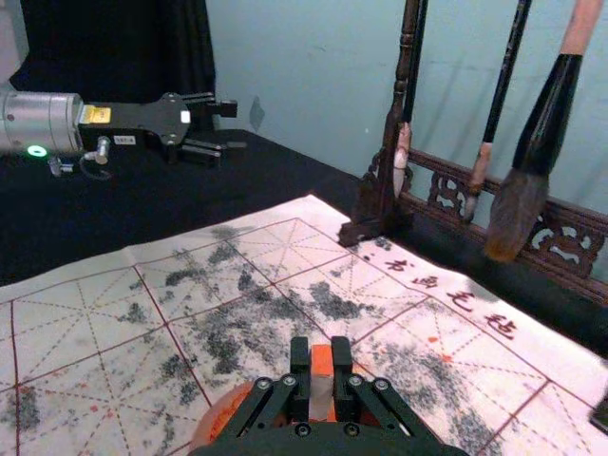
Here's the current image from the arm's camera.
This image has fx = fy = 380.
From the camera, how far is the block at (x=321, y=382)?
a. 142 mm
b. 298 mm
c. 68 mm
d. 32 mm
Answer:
a.
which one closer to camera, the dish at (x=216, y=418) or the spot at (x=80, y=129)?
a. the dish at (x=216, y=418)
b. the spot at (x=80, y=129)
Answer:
a.
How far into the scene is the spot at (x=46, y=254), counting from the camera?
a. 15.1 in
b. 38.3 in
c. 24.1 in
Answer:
a.
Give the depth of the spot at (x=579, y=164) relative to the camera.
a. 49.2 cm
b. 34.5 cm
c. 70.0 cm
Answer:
b.
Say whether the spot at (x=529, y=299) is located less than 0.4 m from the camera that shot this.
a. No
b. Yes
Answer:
b.
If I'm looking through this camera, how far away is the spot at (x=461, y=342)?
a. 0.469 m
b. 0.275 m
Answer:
b.
